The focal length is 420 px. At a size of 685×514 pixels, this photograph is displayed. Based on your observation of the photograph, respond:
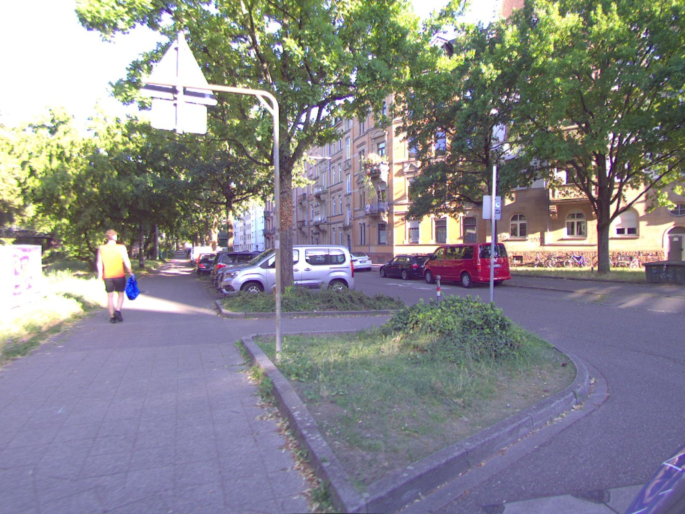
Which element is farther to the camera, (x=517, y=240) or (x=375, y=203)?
(x=375, y=203)

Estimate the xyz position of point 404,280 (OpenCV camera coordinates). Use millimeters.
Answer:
(3273, 1192, 22530)

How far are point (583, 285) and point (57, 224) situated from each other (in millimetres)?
24695

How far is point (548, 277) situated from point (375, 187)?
22.6m

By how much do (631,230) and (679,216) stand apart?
2.65 m

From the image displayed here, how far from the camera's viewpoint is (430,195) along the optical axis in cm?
2501

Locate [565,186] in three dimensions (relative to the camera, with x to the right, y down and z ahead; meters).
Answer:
(14.05, -4.28, 26.98)

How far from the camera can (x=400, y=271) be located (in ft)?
82.7

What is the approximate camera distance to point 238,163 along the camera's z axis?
19775 mm

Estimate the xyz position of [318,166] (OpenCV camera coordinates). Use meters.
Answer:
(-3.22, -11.87, 57.67)

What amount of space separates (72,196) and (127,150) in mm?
3590

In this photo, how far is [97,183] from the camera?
21.9 metres

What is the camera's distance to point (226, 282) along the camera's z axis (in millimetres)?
12669

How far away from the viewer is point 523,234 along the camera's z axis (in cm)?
3263

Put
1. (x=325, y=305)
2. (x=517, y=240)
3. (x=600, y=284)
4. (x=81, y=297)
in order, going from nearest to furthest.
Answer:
(x=325, y=305) < (x=81, y=297) < (x=600, y=284) < (x=517, y=240)

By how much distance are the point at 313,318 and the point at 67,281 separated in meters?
10.6

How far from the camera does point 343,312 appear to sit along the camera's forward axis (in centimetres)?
1019

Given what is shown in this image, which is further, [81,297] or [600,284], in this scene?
[600,284]

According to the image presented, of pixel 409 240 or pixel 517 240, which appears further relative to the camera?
pixel 409 240

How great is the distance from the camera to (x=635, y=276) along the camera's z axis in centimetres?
1777

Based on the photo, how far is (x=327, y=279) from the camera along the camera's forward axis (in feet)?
44.7

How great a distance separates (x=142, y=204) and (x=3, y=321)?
19.0 meters

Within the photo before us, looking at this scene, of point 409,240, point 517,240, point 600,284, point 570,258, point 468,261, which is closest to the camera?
point 600,284
